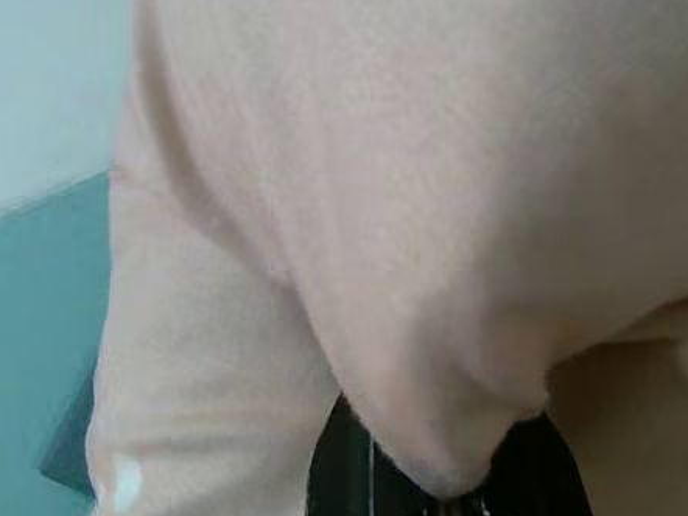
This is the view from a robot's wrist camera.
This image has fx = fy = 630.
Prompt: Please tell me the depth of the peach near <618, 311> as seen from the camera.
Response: I don't see the peach anywhere in the frame.

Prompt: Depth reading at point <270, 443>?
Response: roughly 10.5 cm

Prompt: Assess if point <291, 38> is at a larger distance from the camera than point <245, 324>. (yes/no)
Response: no

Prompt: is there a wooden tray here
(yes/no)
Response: no

